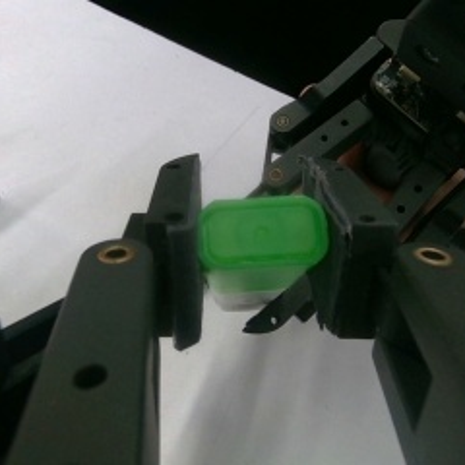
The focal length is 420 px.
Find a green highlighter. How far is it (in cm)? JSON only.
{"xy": [264, 233], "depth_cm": 8.9}
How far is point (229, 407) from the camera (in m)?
0.206
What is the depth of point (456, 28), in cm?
13.5
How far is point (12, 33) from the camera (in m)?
0.404
